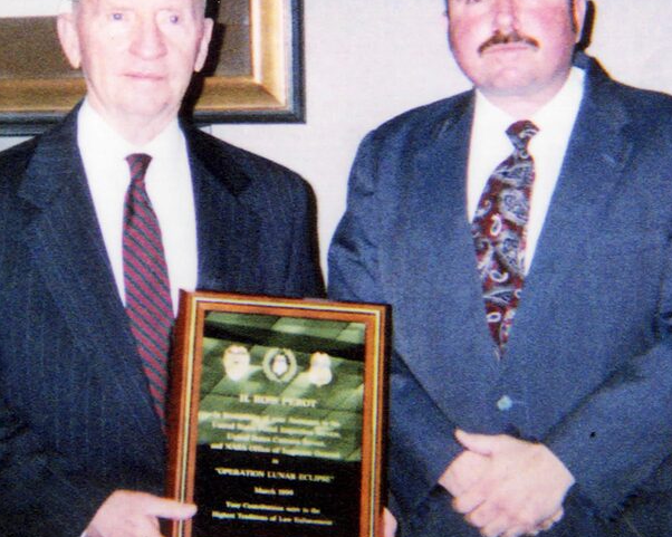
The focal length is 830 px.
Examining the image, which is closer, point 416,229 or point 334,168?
point 416,229

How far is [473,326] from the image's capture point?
4.20 ft

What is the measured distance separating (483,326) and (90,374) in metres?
0.59

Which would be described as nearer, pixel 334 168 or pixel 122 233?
pixel 122 233

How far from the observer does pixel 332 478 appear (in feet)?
3.82

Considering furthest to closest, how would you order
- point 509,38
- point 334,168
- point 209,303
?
point 334,168, point 509,38, point 209,303

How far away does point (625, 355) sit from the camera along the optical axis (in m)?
1.27

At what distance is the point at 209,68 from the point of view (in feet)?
5.88

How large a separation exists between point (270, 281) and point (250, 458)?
0.33 meters

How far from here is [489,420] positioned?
1.29 m

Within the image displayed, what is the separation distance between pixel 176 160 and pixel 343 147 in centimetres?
59

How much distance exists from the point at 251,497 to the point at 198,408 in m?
0.15

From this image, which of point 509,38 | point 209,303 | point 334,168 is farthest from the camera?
point 334,168

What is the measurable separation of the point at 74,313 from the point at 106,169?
0.81 feet

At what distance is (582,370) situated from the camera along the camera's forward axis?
1267mm

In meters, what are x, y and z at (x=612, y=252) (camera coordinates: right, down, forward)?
(0.41, -0.02, 1.26)

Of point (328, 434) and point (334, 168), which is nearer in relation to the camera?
point (328, 434)

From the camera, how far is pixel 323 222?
193 cm

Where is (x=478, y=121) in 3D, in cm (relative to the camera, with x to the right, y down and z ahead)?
(24, -25, 139)

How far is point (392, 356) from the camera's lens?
134cm

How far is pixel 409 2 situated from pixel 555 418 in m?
0.99

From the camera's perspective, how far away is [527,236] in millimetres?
1294

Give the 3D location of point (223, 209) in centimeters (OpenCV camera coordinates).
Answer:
(-18, -10, 136)
